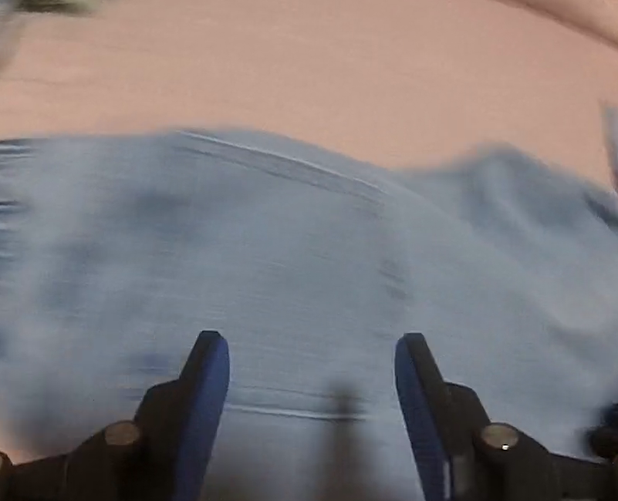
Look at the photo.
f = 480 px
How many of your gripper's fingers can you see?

I can see two gripper fingers.

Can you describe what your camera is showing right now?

A light blue denim-like garment with visible seams lies on a pinkish-peach surface, with my two dark gripper fingers in front of it and the image slightly blurred.

Which is further into the scene, the spot at (424, 54) or the spot at (193, 95)?

The spot at (424, 54).

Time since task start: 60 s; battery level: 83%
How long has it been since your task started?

It has been 60 seconds since my task started.

